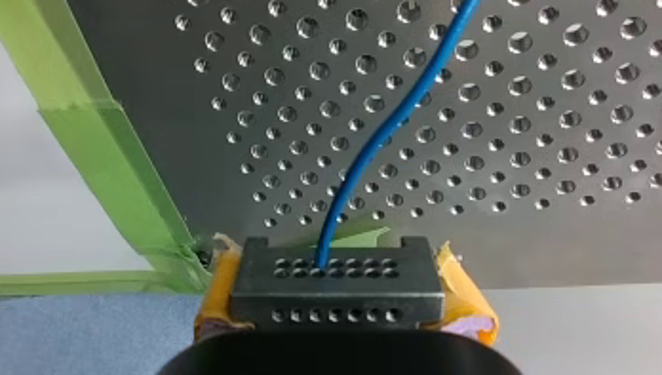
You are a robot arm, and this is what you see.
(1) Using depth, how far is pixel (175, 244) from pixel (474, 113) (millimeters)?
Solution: 192
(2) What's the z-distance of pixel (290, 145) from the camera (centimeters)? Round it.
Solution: 28
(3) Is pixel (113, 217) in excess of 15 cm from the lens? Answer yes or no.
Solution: Yes.
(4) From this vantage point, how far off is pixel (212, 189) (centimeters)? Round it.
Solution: 30
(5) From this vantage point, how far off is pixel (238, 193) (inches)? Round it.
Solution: 12
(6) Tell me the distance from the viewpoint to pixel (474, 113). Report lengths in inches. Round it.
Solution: 10
